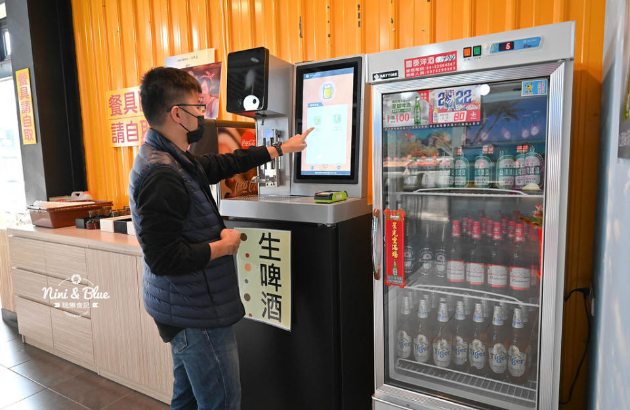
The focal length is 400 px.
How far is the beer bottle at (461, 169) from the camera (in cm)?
179.6
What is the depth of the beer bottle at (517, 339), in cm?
180.9
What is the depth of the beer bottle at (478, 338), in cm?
189.2
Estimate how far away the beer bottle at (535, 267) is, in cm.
177.2
